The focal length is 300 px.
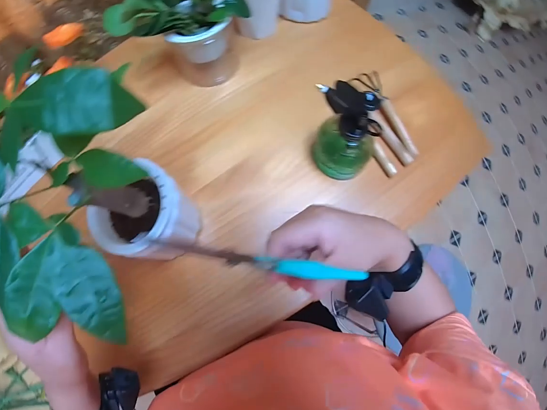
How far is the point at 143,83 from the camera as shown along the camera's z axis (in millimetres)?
459

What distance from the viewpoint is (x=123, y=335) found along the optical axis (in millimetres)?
137

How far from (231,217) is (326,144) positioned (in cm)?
15.5

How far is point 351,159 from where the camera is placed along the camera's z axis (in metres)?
0.357

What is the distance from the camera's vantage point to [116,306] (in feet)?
0.453

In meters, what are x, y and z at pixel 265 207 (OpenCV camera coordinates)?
(-0.011, 0.004, 0.391)

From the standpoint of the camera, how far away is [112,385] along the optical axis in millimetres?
231

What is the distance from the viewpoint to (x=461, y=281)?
632mm

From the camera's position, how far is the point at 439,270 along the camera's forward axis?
635 mm

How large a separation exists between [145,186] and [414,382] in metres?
0.310

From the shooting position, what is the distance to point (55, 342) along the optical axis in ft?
0.455

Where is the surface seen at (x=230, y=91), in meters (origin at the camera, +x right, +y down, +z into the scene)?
(-0.066, -0.181, 0.443)

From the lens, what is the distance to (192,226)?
1.261ft

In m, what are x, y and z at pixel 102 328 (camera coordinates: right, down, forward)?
(-0.092, 0.068, 0.132)

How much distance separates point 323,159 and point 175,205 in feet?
0.626
